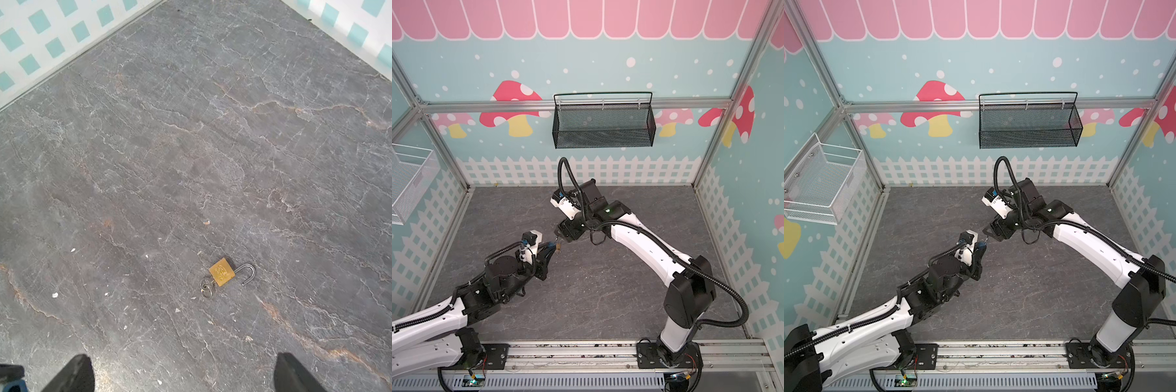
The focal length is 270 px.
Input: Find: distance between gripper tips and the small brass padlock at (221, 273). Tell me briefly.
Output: It's 234 millimetres.
